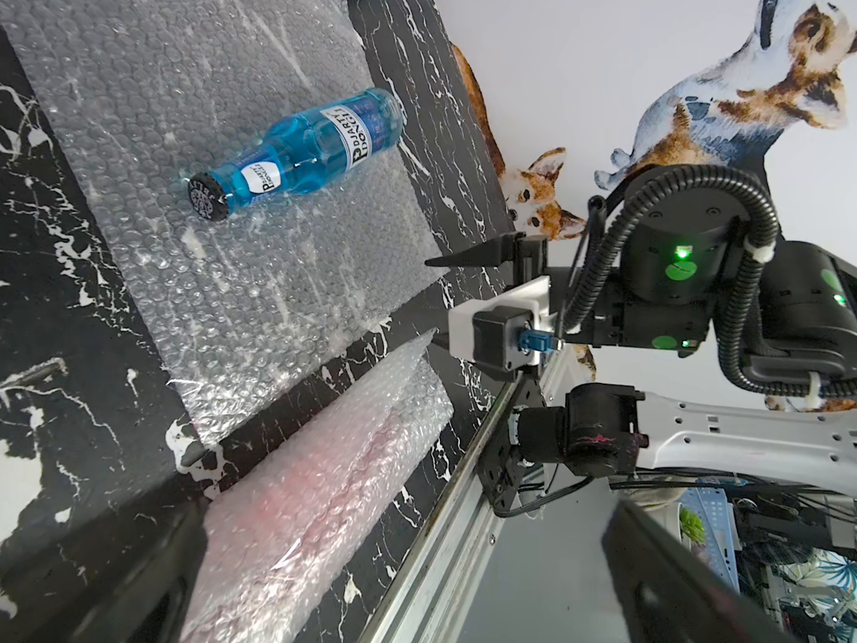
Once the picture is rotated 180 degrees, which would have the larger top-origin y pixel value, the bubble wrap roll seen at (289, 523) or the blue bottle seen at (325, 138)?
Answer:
the blue bottle
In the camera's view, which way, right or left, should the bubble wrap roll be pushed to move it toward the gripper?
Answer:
right
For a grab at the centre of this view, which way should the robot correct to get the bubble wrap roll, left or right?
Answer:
left
